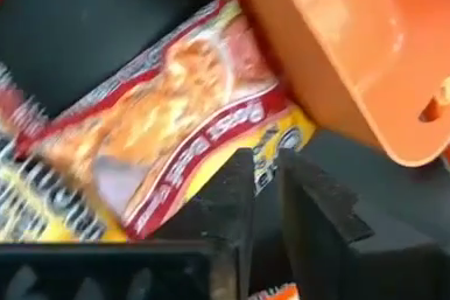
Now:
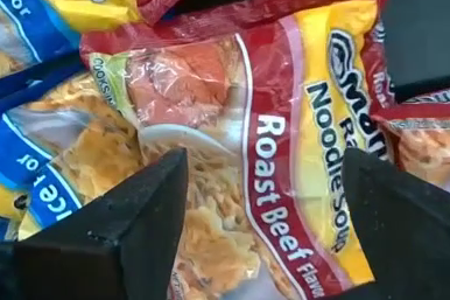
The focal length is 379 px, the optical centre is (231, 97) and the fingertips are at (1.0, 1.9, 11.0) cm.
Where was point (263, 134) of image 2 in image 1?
out of view
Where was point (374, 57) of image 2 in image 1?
[6, 97]
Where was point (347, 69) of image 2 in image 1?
out of view
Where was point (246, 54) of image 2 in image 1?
out of view
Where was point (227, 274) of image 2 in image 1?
out of view
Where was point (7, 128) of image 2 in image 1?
out of view
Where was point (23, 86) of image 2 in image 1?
out of view
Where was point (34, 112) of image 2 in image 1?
out of view
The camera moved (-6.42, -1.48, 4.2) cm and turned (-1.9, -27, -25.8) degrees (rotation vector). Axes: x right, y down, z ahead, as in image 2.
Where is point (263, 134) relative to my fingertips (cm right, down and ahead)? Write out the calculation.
In image 1: out of view, so can't triangulate
Depth ≈ 12.9 cm
Right of the camera = (x - centre x) · depth / focal length = (263 - 231) · 12.9 / 379 = 1.1 cm
Down from the camera = (y - centre y) · depth / focal length = (134 - 97) · 12.9 / 379 = 1.3 cm
From the fingertips = (right, down, depth) - fingertips = (1.1, 1.3, 12.9) - (1.0, 1.9, 11.0) = (0.1, -0.6, 1.9) cm
Would closing now pinch that exact spot? no
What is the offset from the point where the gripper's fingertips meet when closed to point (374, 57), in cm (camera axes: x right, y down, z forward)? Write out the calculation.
In image 1: (6, 97)
Lens distortion: small
Corrected for the turn = (6, 97) rotated by (1.9, 27, 25.8) degrees = (222, 37)
Shift in x = 222 - 374 = -152 px
Pixels from centre = 222 - 231 = -9 px
Depth = (focal length · move right - pixels from centre · move ahead) / shift = (379 · (-6.42) - (-9) · 4.2) / (-152) = (-2433.18 - (-37.8)) / (-152) = -2395.38 / (-152) = 15.8 cm
Right of the camera = (x - centre x) · depth / focal length = (374 - 231) · 15.8 / 379 = 6.0 cm
Down from the camera = (y - centre y) · depth / focal length = (57 - 97) · 15.8 / 379 = -1.7 cm
From the fingertips = (right, down, depth) - fingertips = (6.0, -1.7, 15.8) - (1.0, 1.9, 11.0) = (5.0, -3.6, 4.8) cm
Would closing now pinch that exact spot? no
